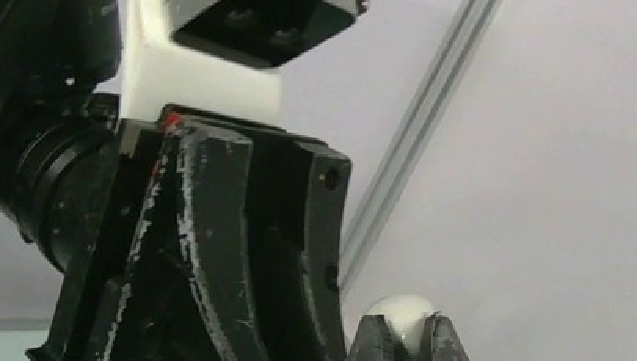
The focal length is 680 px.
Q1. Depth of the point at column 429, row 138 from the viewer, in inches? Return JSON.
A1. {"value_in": 34.4}

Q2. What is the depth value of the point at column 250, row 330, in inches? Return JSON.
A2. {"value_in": 7.4}

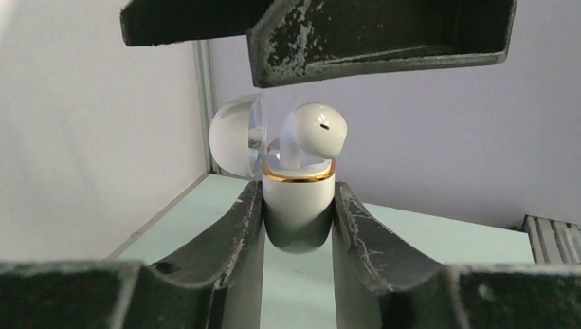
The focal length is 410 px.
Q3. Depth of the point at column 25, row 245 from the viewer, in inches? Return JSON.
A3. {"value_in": 23.9}

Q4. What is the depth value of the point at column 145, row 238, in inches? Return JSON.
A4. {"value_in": 31.4}

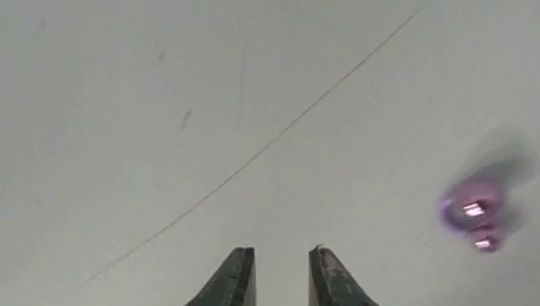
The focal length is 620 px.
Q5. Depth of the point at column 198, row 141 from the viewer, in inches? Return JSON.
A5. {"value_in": 10.1}

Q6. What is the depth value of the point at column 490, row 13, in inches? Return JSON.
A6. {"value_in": 8.8}

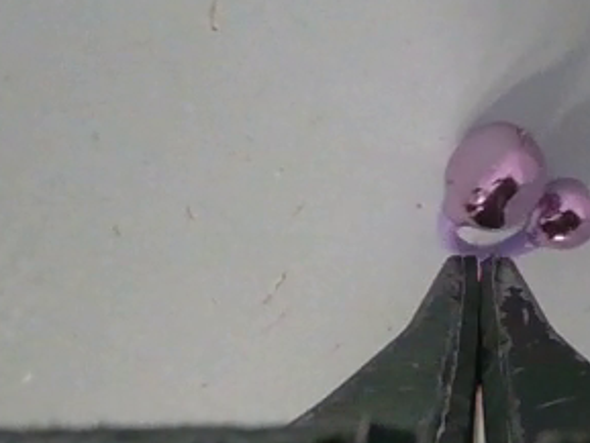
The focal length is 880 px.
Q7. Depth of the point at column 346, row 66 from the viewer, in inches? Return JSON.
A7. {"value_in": 5.6}

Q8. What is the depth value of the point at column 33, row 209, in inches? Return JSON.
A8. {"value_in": 6.0}

